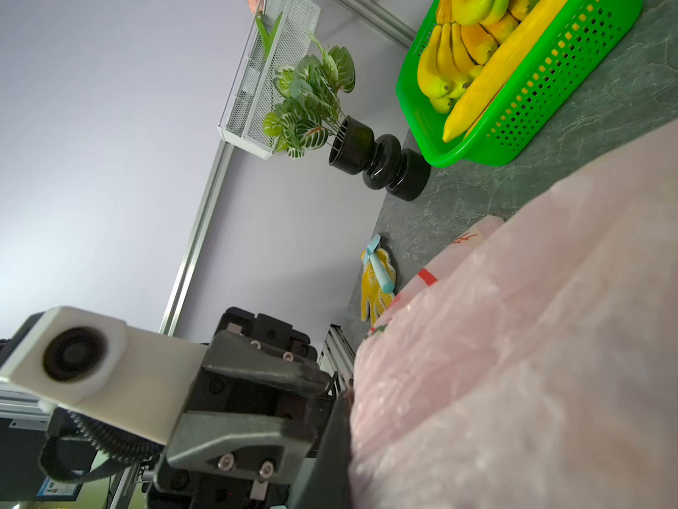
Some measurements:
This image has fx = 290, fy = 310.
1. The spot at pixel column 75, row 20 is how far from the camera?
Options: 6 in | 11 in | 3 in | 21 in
21 in
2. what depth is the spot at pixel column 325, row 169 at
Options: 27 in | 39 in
27 in
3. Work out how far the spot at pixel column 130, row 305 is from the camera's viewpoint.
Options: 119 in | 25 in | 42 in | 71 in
25 in
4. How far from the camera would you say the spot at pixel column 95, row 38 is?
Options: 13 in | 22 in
22 in
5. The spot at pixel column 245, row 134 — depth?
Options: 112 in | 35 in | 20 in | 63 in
20 in
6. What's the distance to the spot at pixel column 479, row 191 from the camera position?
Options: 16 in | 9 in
16 in
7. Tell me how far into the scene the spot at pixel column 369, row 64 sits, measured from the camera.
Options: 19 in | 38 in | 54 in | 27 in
27 in
